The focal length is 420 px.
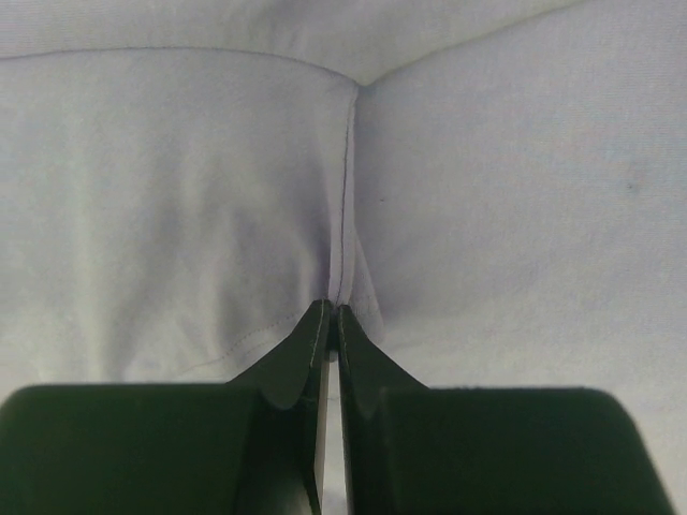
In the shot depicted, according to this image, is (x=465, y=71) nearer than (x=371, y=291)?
Yes

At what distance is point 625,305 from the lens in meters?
0.14

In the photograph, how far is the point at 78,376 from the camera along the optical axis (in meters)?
0.19

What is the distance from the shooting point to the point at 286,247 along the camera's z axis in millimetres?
151

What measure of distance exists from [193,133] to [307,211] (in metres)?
0.04

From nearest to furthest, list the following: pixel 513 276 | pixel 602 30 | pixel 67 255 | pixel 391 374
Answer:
1. pixel 391 374
2. pixel 602 30
3. pixel 513 276
4. pixel 67 255

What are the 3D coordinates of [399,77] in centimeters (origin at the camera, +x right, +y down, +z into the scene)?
(1.9, -5.4, 12.3)

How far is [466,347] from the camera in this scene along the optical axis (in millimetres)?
162

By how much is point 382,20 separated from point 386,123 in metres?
0.03

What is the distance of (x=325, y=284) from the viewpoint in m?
0.15

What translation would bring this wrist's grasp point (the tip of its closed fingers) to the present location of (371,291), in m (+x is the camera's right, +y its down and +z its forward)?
(0.015, -0.007, 0.006)

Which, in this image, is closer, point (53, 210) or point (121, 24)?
point (121, 24)

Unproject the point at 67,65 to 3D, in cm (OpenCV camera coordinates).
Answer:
(-8.8, -6.4, 13.7)

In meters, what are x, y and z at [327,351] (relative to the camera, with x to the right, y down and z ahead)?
(-0.002, 0.021, 0.097)

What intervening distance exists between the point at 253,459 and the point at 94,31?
0.482 ft

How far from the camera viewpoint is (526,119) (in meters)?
0.12

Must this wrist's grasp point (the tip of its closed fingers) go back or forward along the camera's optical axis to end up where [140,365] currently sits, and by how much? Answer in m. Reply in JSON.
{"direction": "forward", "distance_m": 0.033}

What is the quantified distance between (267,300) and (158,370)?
6.4 cm

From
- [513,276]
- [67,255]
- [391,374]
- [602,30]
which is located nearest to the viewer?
[391,374]

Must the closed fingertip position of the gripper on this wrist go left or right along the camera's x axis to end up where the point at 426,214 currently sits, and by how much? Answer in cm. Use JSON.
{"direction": "right", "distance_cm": 3.2}

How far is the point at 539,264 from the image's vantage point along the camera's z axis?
0.465 feet

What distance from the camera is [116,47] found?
13.1cm

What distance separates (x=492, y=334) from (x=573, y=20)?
0.10 m

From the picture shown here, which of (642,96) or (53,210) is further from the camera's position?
(53,210)

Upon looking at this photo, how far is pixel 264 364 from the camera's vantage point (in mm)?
89

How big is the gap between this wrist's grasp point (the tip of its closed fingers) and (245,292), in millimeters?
35

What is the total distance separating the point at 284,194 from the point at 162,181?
44mm
